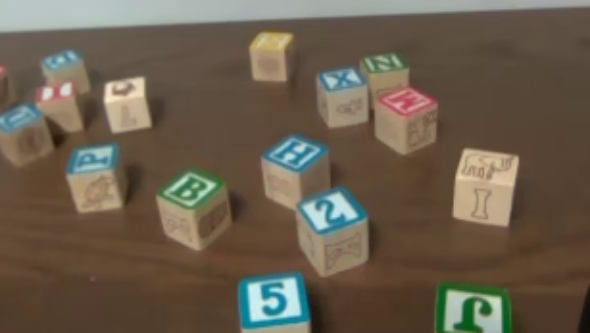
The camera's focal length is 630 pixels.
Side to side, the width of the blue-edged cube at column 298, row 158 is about 1.6 inches.
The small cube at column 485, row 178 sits 13.0 inches from the camera.
